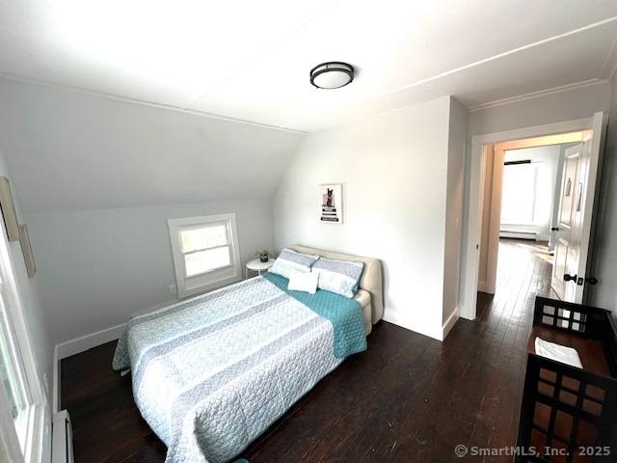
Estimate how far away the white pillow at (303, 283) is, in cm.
297.1
